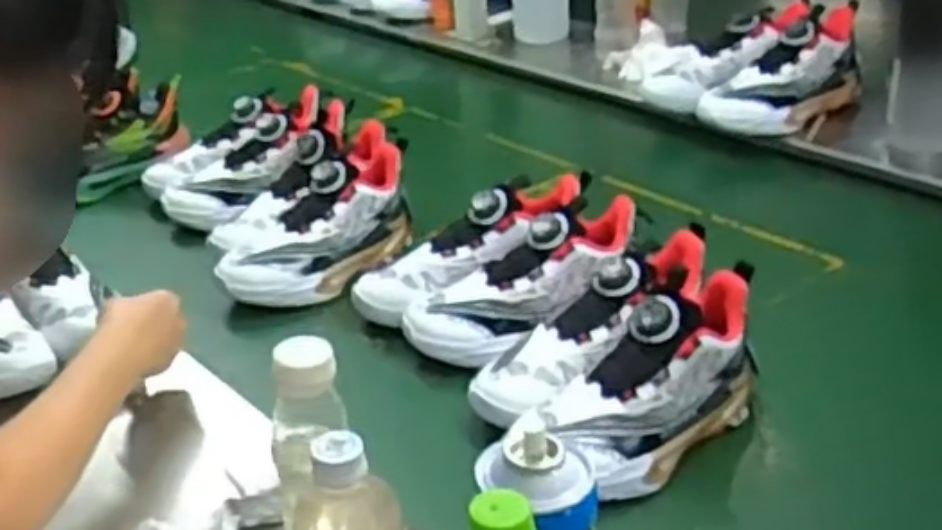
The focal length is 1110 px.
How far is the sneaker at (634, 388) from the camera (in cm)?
89.8
